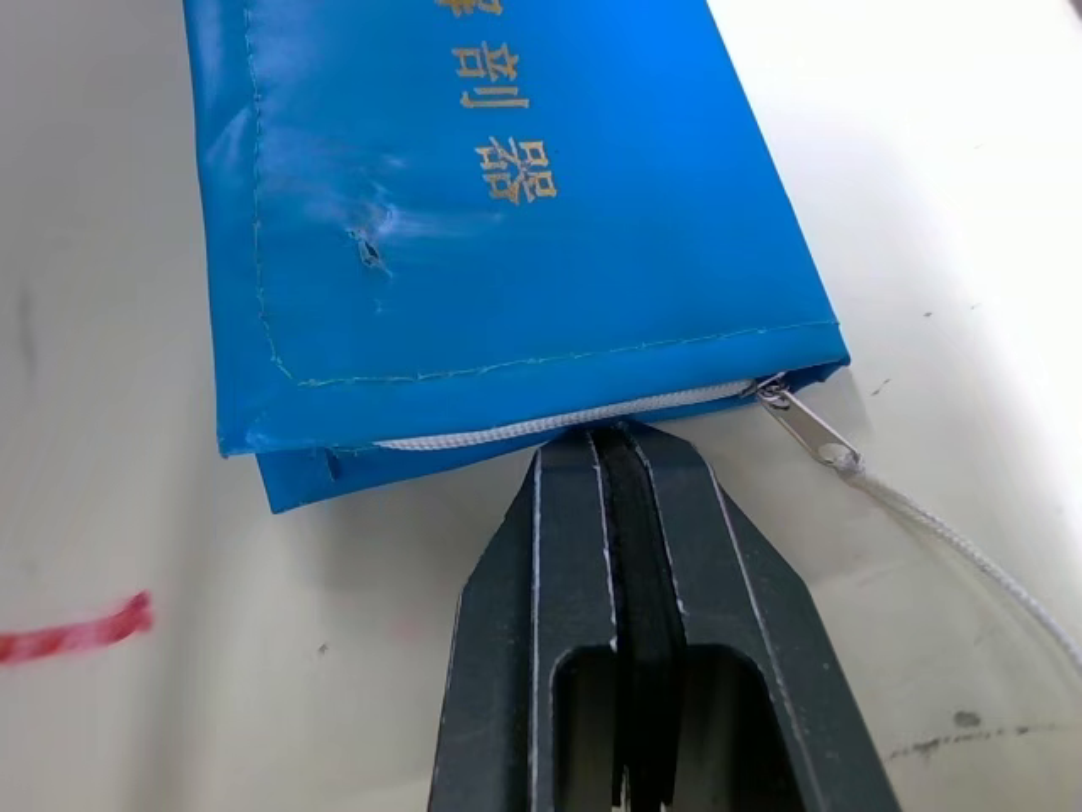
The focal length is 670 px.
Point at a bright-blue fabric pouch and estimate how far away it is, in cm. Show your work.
Position in the image: (497, 219)
Edge pixels: (208, 257), (791, 212)
Apparent size = √((791 − 208)² + (257 − 212)²) = 585 px
Physical size ≈ 8.7 cm
Depth = focal length × physical size ÷ apparent size = 670 × 8.7 ÷ 585 = 10.0 cm
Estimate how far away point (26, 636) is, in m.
0.083
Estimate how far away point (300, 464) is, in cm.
8.8
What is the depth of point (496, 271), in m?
0.093
